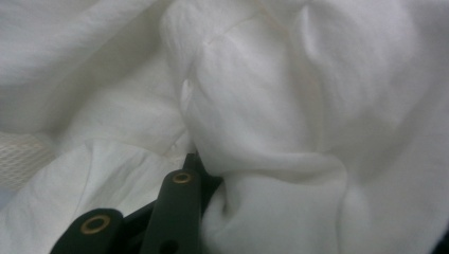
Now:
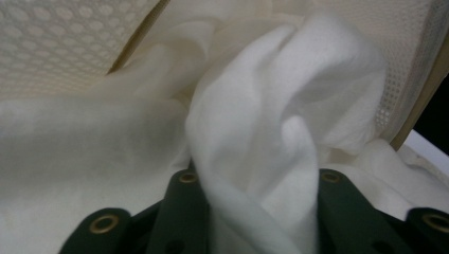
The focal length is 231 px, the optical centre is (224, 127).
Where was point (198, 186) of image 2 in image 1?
on the gripper
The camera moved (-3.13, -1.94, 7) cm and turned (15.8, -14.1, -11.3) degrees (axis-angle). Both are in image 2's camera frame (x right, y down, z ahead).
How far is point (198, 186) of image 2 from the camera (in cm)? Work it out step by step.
Same point in image 1: it moves with the camera, so can't triangulate
Depth ≈ 7.4 cm
